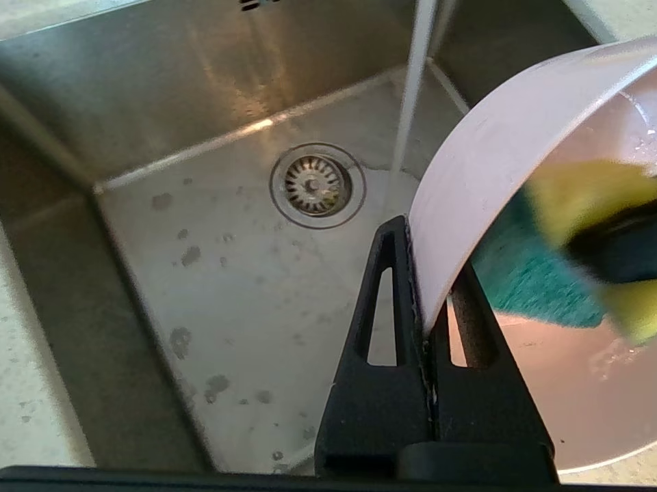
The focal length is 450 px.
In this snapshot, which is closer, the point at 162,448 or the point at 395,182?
the point at 162,448

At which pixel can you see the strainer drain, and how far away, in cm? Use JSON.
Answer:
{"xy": [318, 185], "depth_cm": 56.3}

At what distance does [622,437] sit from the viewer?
152mm

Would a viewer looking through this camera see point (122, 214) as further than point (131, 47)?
Yes

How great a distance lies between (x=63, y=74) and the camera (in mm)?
388

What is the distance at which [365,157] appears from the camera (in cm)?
58.0

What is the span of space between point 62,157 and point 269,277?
0.781ft

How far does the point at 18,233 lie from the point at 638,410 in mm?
362

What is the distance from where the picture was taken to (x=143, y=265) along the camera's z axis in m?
0.51

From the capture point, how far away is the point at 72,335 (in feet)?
1.02

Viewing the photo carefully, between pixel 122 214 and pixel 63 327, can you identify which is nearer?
pixel 63 327

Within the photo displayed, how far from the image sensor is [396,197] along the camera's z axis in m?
0.57

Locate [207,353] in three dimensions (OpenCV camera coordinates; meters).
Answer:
(-0.130, 0.118, 0.495)

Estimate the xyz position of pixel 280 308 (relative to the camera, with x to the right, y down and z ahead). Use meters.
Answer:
(-0.053, 0.072, 0.514)

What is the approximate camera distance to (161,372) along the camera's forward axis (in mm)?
467

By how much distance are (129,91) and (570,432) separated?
44.8 centimetres

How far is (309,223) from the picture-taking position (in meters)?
0.55

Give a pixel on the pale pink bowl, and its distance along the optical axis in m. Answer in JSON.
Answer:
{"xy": [614, 390], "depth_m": 0.161}

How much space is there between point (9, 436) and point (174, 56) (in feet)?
1.08
